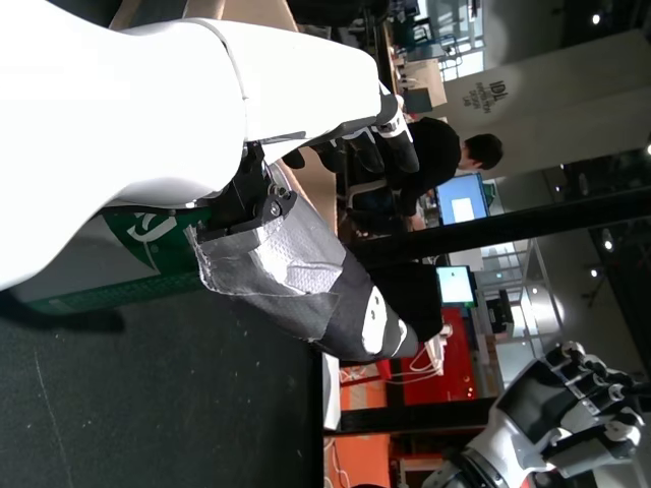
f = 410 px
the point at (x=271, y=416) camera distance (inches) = 15.4
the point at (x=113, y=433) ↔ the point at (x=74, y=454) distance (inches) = 0.9
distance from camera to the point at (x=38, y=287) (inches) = 7.0
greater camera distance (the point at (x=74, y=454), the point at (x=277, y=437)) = point at (x=277, y=437)
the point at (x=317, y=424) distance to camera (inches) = 19.0
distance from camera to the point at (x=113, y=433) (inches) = 8.6
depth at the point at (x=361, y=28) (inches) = 126.1
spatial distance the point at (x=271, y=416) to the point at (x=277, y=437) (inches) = 0.9
